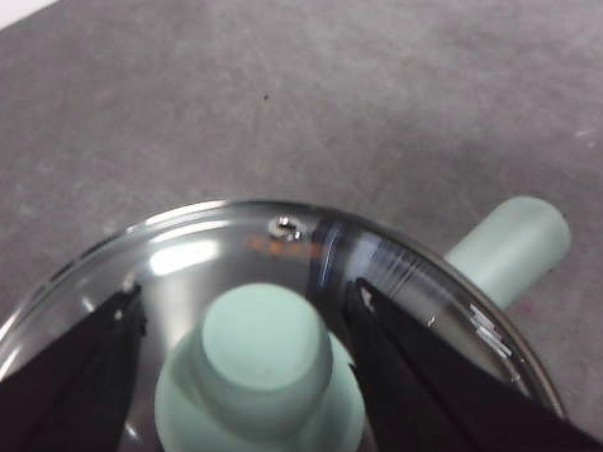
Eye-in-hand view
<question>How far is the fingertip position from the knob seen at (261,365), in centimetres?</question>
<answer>1.4 cm</answer>
